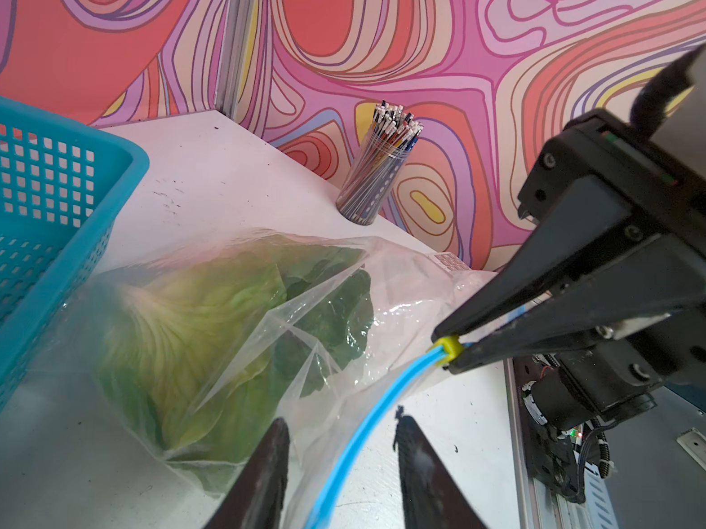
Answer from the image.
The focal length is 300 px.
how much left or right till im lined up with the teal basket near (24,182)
30 centimeters left
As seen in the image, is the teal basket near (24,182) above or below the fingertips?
Above
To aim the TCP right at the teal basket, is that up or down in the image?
Up
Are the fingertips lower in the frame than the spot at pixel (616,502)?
No
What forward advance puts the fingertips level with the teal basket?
22 centimeters
